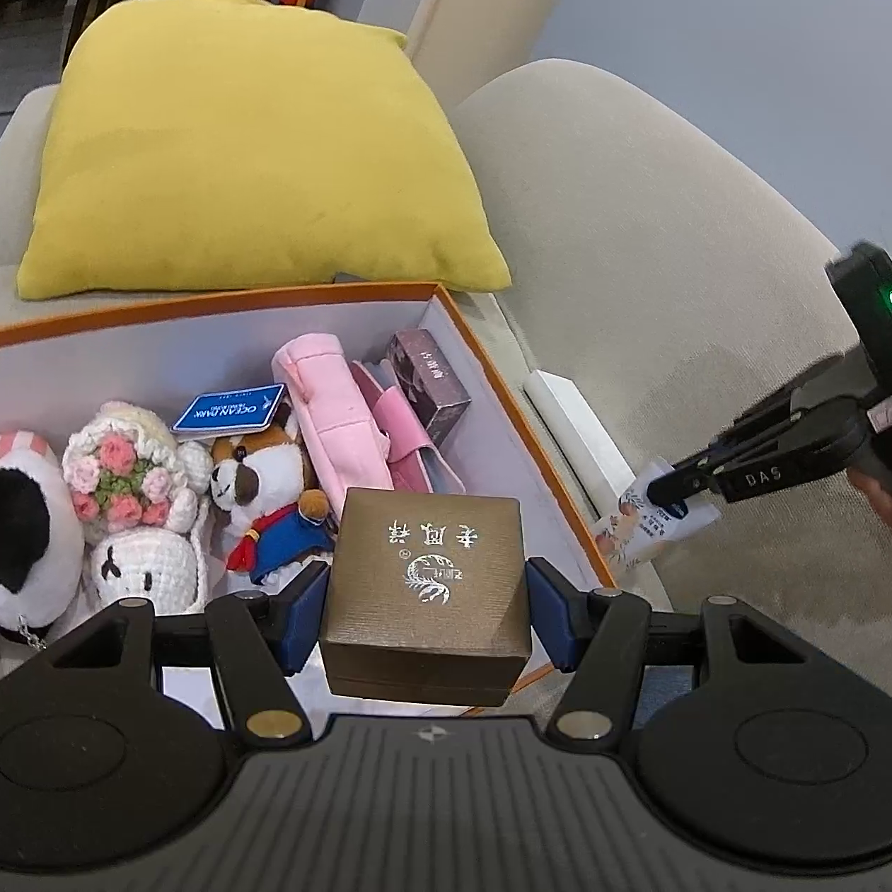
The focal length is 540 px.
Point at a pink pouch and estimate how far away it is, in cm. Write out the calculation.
Location: (347, 446)
Endpoints: (302, 435), (367, 407)
Size in pixels = sqrt((367 - 302)^2 + (435 - 407)^2) = 71 px
Real size ≈ 3.6 cm
Depth = focal length * real size / size in pixels = 540 * 3.6 / 71 = 27.4 cm
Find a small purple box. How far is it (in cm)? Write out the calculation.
Location: (437, 398)
Endpoints: (398, 332), (454, 424)
Size in pixels = sqrt((454 - 398)^2 + (424 - 332)^2) = 108 px
Real size ≈ 6.1 cm
Depth = focal length * real size / size in pixels = 540 * 6.1 / 108 = 30.5 cm
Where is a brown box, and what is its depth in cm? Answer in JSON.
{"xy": [426, 619], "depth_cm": 12.0}
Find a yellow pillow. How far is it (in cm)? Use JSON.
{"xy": [229, 139], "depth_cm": 34.5}
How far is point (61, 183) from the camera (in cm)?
30.1
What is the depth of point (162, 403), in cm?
26.9
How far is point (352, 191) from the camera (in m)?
0.39
